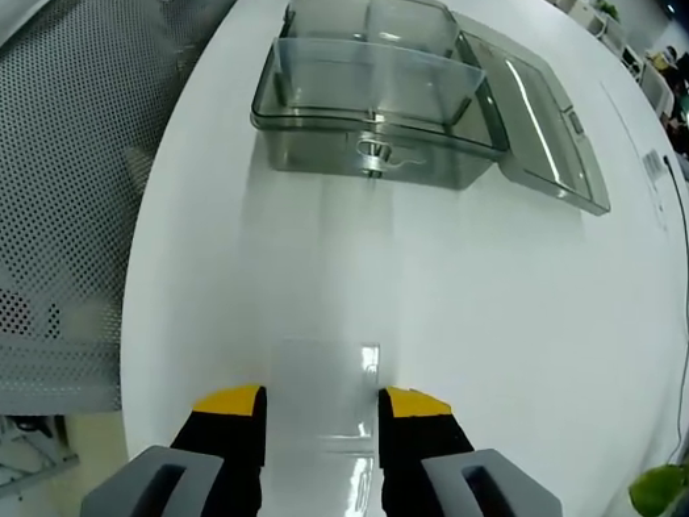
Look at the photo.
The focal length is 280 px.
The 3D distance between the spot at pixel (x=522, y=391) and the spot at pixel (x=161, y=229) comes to 23.0 centimetres.
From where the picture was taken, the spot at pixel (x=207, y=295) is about 12.5 centimetres away.
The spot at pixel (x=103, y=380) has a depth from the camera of 10.3 centimetres.
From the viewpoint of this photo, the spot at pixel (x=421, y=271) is 13.8 centimetres away.
